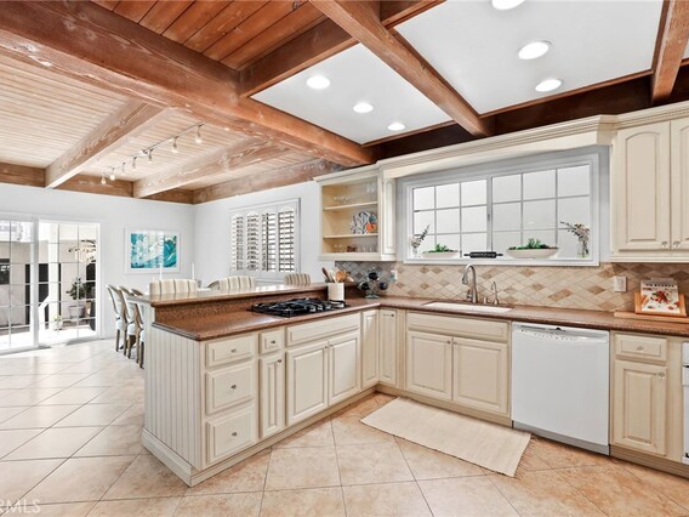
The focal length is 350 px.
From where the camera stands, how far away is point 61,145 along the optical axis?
4259mm

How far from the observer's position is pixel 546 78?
2.46 meters

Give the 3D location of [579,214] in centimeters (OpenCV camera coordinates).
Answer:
(208, -39, 310)

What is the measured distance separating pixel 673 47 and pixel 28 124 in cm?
534

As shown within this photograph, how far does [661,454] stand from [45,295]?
297 inches

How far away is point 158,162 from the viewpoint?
16.6 ft

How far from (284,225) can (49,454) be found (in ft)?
12.1

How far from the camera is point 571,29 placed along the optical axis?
1906mm

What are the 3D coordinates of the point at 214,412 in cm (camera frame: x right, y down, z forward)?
(-82, 97, 219)

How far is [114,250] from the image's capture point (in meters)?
6.15

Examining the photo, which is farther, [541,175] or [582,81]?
[541,175]

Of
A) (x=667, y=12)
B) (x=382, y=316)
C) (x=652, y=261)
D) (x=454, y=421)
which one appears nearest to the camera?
(x=667, y=12)

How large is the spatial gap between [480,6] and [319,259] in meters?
3.14

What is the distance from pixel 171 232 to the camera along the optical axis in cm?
690

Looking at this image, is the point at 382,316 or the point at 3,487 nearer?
the point at 3,487

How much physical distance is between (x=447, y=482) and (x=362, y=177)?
3.04 metres

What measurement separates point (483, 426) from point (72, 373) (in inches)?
182

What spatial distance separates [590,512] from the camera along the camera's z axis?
1.94 metres

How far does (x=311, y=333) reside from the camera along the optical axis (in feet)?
9.31

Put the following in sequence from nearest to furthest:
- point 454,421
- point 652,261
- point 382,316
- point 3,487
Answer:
point 3,487, point 652,261, point 454,421, point 382,316

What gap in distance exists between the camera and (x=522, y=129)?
3.21 metres

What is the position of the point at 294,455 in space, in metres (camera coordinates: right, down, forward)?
(-0.36, 1.41, 2.49)

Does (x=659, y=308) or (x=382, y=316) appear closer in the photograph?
(x=659, y=308)
